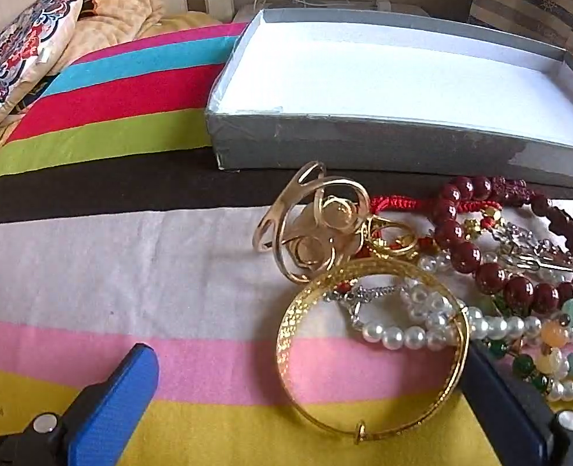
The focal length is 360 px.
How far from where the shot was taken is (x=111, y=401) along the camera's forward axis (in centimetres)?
7.9

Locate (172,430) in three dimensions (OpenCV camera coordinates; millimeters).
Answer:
(-38, 64, 100)

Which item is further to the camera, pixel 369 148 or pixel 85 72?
pixel 85 72

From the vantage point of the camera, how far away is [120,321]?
12.6cm

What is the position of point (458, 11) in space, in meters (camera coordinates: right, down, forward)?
(0.499, -0.669, 0.830)

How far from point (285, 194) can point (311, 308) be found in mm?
40

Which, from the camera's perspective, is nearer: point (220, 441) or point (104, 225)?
point (220, 441)

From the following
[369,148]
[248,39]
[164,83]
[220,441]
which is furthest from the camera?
[164,83]

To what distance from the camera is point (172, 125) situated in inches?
8.06

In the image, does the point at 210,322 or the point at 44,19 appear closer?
the point at 210,322

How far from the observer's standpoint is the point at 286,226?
143mm

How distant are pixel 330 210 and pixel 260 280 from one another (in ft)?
0.12

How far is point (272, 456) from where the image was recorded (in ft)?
0.31

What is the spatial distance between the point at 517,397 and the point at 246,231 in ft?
0.38

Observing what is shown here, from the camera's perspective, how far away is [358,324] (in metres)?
0.12

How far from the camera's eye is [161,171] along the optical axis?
178 mm

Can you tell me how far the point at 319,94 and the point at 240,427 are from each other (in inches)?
7.34

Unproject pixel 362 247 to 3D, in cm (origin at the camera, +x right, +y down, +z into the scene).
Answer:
(2.8, 0.5, 12.9)

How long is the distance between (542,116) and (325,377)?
0.24m

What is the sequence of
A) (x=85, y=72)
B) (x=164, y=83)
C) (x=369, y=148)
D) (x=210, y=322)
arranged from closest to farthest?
1. (x=210, y=322)
2. (x=369, y=148)
3. (x=164, y=83)
4. (x=85, y=72)

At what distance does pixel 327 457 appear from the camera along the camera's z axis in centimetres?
9.2

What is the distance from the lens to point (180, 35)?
31.4 centimetres

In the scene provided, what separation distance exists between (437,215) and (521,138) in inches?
2.41
